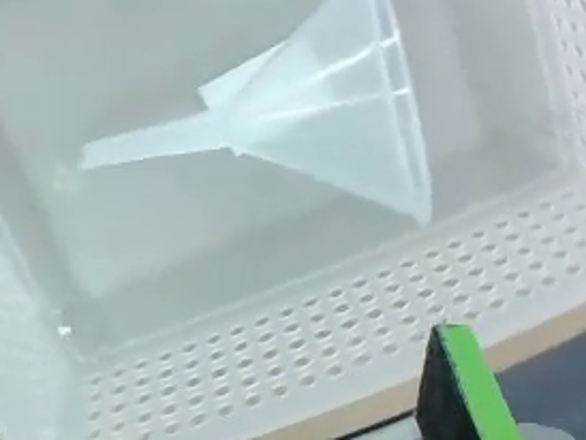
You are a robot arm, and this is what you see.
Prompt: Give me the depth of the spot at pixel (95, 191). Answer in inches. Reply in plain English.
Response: The spot at pixel (95, 191) has a depth from the camera of 13 in.

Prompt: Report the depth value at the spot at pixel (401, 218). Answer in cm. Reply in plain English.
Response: From the viewpoint of this photo, the spot at pixel (401, 218) is 37 cm away.

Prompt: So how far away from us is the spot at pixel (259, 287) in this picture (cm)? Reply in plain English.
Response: Along the camera's viewing axis, the spot at pixel (259, 287) is 37 cm out.

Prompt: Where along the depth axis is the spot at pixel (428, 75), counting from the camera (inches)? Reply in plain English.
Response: The estimated depth of the spot at pixel (428, 75) from the camera is 13 in.

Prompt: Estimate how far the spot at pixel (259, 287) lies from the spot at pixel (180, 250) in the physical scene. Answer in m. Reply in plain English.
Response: The distance separating the spot at pixel (180, 250) and the spot at pixel (259, 287) is roughly 0.04 m.

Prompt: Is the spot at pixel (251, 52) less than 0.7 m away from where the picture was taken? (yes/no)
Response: Yes.

